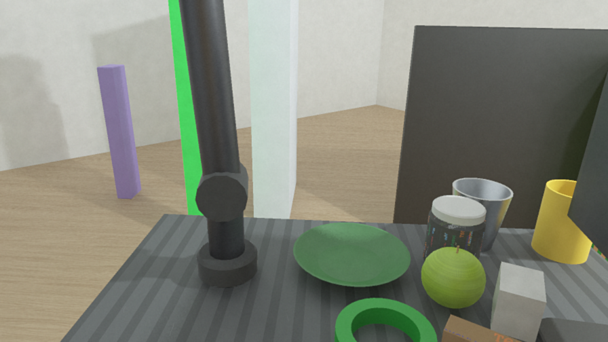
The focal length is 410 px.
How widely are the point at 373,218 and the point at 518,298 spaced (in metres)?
1.647

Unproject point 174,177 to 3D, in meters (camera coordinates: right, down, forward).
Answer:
(-0.814, 0.041, 2.561)

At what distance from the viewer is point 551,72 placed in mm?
1619

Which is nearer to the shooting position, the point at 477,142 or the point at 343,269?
the point at 343,269

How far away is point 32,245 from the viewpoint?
1.799 metres

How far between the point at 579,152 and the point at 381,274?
5.187 ft

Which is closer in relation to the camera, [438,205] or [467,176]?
[438,205]

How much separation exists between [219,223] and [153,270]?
0.141 m

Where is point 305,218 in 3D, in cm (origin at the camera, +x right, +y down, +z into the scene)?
(0.9, 24.2, 208.5)

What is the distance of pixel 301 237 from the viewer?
63.6 cm

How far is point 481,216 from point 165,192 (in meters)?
2.073

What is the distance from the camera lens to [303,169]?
272.5 cm

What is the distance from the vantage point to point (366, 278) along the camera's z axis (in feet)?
1.880

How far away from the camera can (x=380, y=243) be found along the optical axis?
25.41 inches

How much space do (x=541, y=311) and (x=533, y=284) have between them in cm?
3.4

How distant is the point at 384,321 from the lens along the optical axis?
494 millimetres

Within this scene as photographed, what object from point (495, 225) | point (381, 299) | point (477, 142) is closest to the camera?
point (381, 299)

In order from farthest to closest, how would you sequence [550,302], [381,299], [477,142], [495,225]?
[477,142] → [495,225] → [550,302] → [381,299]

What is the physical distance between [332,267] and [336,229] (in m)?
0.089

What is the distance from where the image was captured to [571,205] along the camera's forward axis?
0.587 metres

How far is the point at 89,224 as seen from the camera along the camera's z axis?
1.978m

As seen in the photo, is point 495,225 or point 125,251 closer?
point 495,225

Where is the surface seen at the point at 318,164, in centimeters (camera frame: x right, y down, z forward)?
(10.1, -4.5, 282.9)
